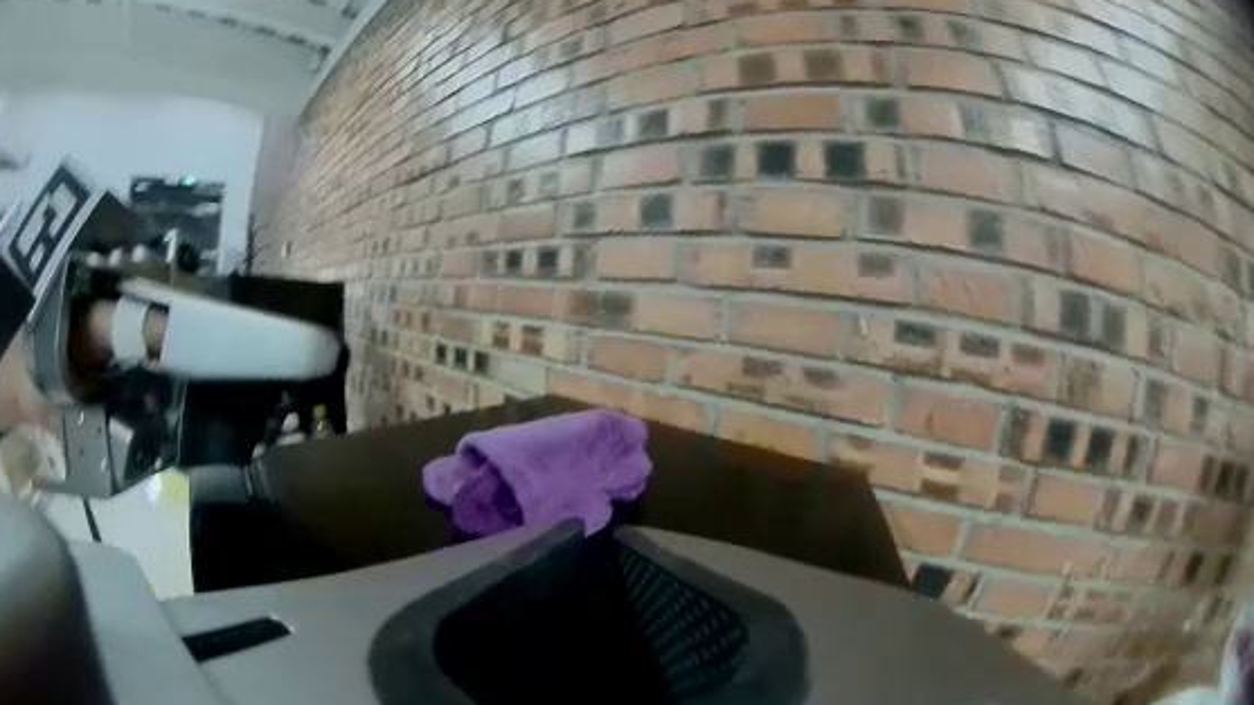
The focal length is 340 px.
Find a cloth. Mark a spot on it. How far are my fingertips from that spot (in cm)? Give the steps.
Where the fingertips would meet: pixel (569, 516), depth ≈ 10.7 cm
Cloth: pixel (543, 460), depth ≈ 16.5 cm
Ahead = object depth - fingertip depth = 16.5 - 10.7 = 5.8 cm
Right of the fingertips ≈ -1.7 cm
Down from the fingertips ≈ -0.1 cm
Distance = sqrt(ahead^2 + right^2 + down^2) = sqrt(5.8^2 + (-1.7)^2 + (-0.1)^2) = 6.0 cm
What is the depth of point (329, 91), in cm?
124.7
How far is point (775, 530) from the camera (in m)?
0.190
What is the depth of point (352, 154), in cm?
96.2
